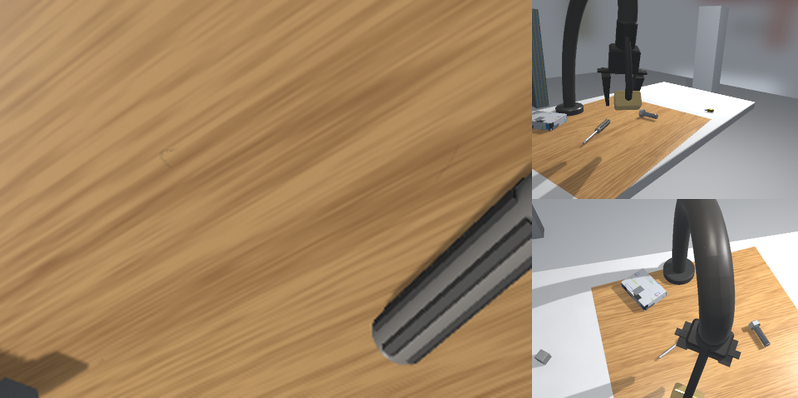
[INFO] the spot at [188, 95]-to-spot at [340, 316] depth gap: 6.5 cm
[INFO] the spot at [413, 3]-to-spot at [515, 148] depth gap: 3.1 cm
[INFO] the spot at [494, 63]-to-spot at [445, 294] depth gap: 3.8 cm
[INFO] the spot at [179, 303] depth: 24.7 cm
